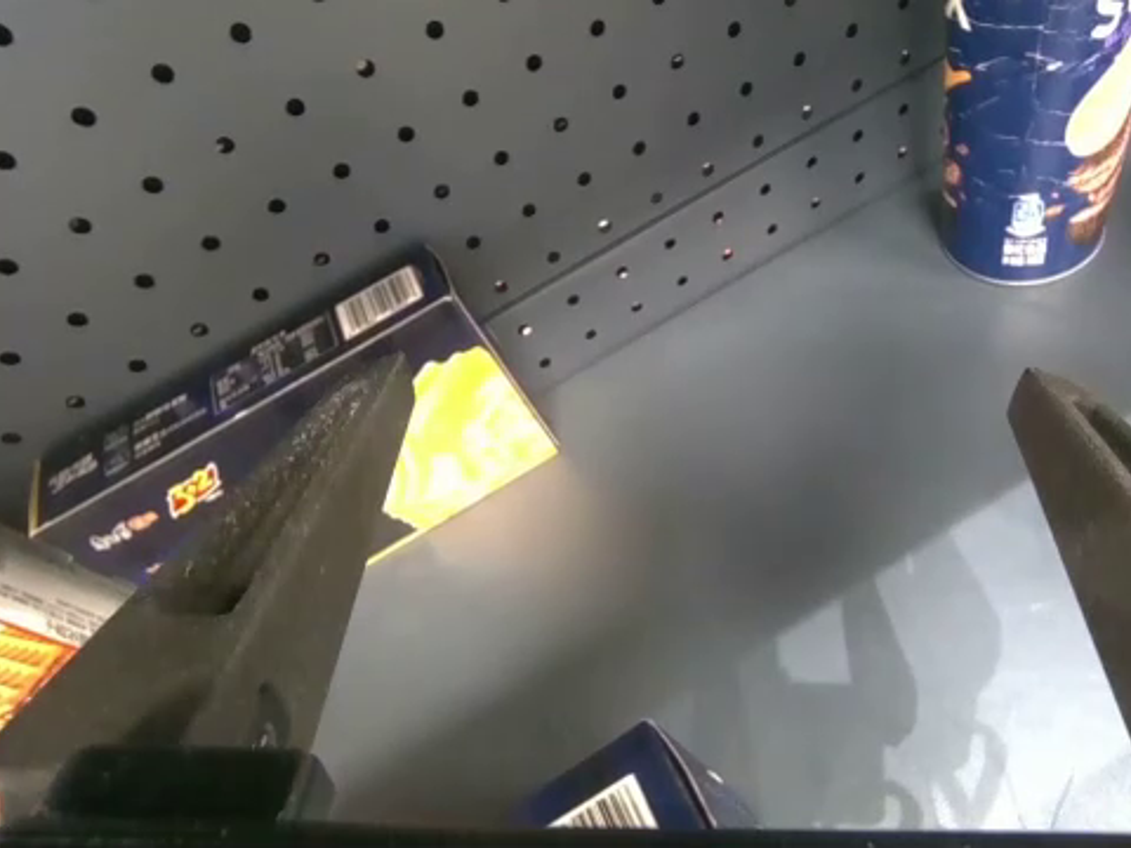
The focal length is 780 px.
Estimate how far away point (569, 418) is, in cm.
35.8
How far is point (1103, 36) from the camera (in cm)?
24.0
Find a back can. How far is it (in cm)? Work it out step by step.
Position in the image: (1040, 142)
Edges: (943, 134), (1126, 145)
Apparent span = sqrt((1126 - 943)**2 + (145 - 134)**2) = 183 px
Real span ~ 6.5 cm
Distance from the camera = focal length * real span / apparent span = 780 * 6.5 / 183 = 27.7 cm
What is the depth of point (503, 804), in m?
0.271
